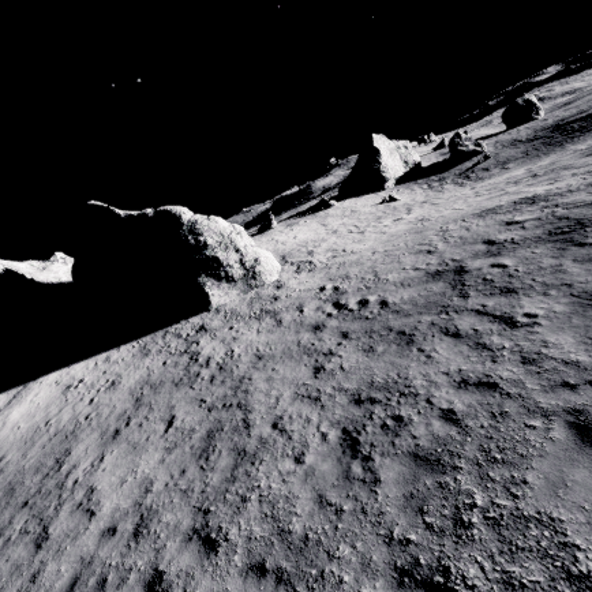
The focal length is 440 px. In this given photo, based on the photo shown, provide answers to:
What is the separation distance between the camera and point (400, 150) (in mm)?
60540

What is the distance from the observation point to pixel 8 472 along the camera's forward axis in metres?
13.7

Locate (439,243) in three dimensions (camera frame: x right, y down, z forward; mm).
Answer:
(6253, -2299, 19002)

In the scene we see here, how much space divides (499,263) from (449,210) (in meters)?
14.3

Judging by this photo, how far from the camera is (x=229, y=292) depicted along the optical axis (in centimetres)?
2326

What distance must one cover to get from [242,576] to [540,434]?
16.7 ft

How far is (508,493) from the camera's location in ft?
20.1

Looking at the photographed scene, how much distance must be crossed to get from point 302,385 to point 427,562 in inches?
248

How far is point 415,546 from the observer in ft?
19.7

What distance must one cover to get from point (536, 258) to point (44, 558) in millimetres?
14437

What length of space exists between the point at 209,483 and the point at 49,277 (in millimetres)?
21580

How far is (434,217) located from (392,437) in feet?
67.5

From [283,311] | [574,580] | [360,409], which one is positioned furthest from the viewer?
[283,311]

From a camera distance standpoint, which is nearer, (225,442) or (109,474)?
(225,442)

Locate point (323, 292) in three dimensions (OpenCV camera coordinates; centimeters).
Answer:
(120, -16, 1882)

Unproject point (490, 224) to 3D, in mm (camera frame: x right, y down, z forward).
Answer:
(8275, -3065, 18612)

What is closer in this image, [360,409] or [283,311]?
[360,409]

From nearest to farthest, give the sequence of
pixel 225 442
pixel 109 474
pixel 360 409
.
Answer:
pixel 360 409
pixel 225 442
pixel 109 474

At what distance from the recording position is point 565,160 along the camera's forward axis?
32.0m

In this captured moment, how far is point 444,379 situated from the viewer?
9.25m

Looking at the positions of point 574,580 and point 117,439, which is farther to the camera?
point 117,439

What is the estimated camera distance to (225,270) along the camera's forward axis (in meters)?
23.0

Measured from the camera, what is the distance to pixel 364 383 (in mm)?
10524
